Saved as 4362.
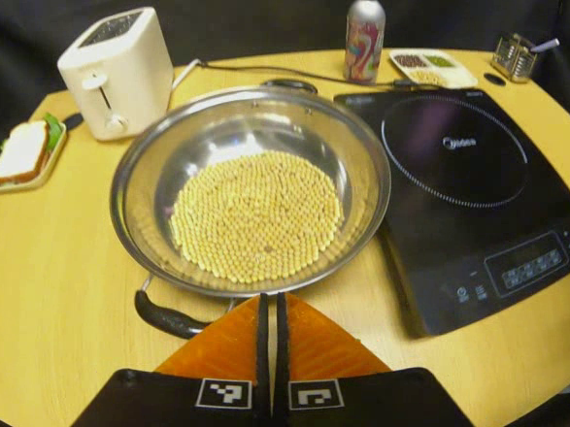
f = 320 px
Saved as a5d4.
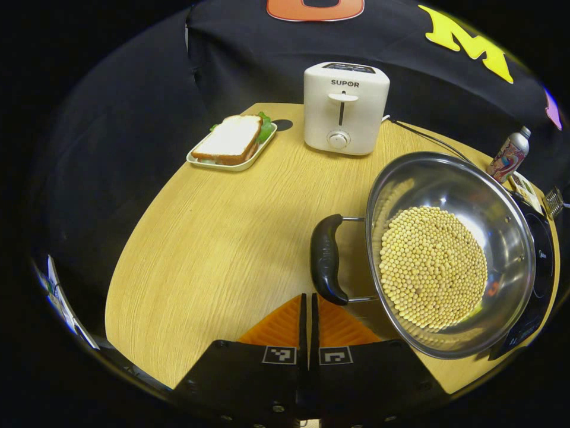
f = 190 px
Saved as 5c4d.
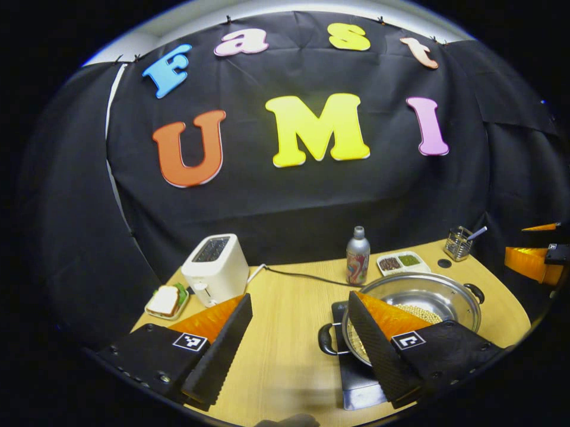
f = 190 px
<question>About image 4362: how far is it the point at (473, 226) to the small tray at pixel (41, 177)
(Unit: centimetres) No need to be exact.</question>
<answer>53 cm</answer>
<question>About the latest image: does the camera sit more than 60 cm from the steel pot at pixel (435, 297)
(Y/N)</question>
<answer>N</answer>
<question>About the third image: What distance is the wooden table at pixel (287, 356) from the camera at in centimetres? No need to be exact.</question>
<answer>28 cm</answer>
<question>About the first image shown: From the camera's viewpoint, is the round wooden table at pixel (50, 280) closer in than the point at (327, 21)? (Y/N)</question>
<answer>Y</answer>
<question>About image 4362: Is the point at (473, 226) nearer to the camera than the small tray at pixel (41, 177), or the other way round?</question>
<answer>the point at (473, 226)</answer>
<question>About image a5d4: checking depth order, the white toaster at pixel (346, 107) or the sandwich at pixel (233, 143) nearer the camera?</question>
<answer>the white toaster</answer>
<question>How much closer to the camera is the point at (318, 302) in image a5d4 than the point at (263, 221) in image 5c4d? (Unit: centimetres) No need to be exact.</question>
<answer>53 cm</answer>
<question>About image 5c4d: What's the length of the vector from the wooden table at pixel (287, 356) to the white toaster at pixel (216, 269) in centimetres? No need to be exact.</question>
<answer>27 cm</answer>
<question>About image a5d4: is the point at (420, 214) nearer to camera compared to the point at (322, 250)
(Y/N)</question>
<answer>N</answer>
